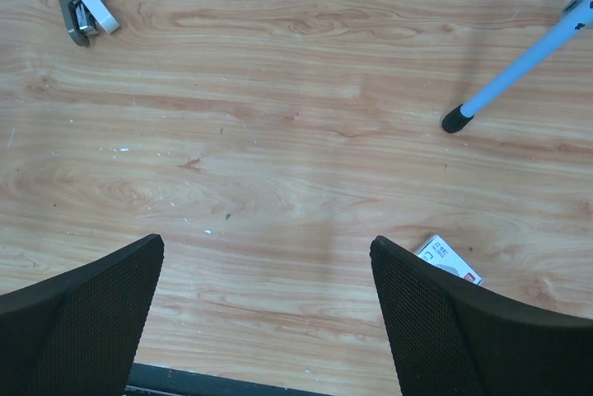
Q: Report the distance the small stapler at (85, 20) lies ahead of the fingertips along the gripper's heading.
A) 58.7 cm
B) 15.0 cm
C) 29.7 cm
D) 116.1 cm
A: C
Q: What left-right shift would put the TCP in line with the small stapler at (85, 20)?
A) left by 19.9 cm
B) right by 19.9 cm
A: A
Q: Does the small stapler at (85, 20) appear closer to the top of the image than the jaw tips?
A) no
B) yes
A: B
